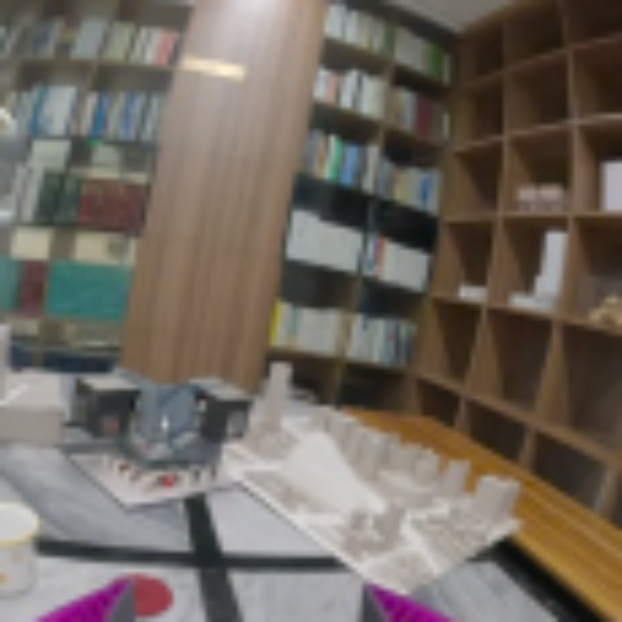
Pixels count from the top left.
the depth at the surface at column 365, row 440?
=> 1.2m
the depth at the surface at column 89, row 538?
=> 0.6m
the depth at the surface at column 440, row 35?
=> 2.9m
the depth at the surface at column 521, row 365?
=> 2.5m
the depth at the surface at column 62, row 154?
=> 2.1m
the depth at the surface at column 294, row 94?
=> 2.5m
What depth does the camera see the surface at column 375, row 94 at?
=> 2.7m
